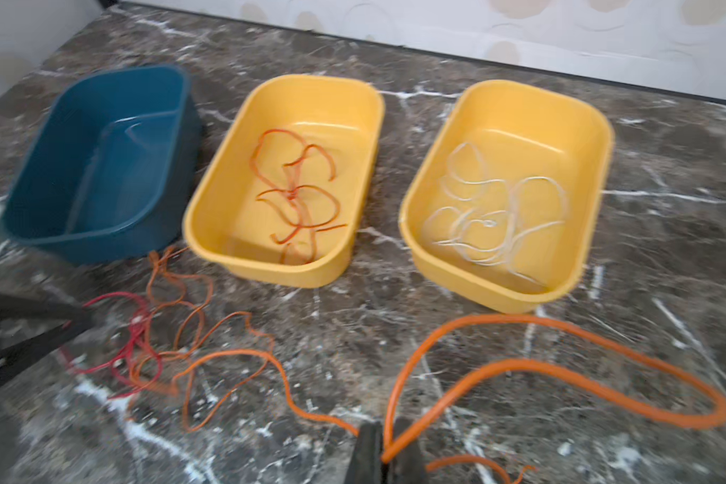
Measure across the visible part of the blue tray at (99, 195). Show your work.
Physical span ≈ 24.7 cm
Edges: (79, 263), (135, 67)
Apparent span = sqrt((135 - 79)^2 + (263 - 67)^2) = 204 px
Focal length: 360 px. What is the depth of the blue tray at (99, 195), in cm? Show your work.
Distance from the camera = focal length * physical span / apparent span = 360 * 24.7 / 204 = 43.6 cm
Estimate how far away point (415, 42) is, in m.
0.591
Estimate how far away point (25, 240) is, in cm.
33.3
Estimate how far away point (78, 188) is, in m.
0.435
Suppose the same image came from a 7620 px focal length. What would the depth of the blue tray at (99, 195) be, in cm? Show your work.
Distance from the camera = focal length * physical span / apparent span = 7620 * 24.7 / 204 = 922.6 cm
